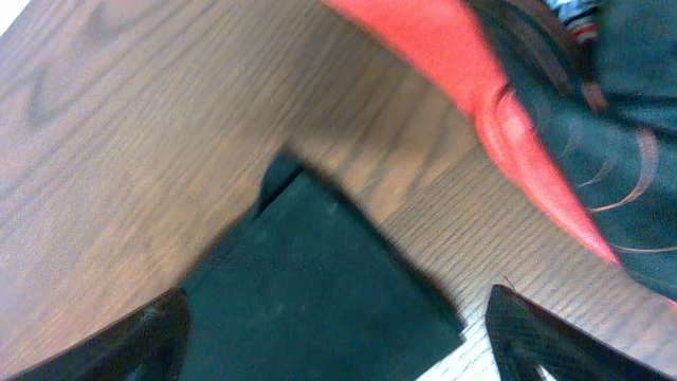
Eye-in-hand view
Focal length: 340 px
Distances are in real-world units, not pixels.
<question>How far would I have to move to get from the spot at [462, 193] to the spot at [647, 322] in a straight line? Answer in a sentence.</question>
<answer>It's about 0.11 meters.</answer>
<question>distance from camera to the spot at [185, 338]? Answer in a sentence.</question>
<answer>Its depth is about 0.09 meters.</answer>
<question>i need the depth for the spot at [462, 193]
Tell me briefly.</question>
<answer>0.20 meters or so.</answer>
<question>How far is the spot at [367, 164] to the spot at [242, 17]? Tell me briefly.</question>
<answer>Looks like 0.14 meters.</answer>
